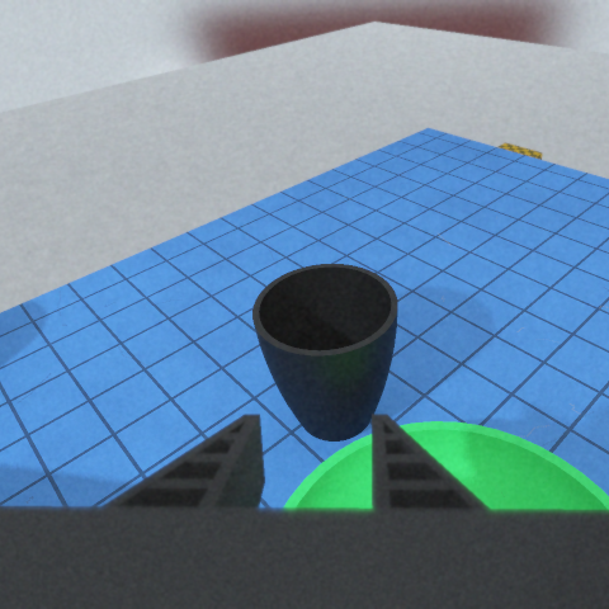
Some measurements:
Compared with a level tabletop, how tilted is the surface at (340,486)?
62 degrees.

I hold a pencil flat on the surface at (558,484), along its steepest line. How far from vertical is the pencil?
21 degrees.

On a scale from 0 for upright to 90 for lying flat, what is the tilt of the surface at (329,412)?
11 degrees.

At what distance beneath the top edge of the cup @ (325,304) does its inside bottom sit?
6.2 cm.

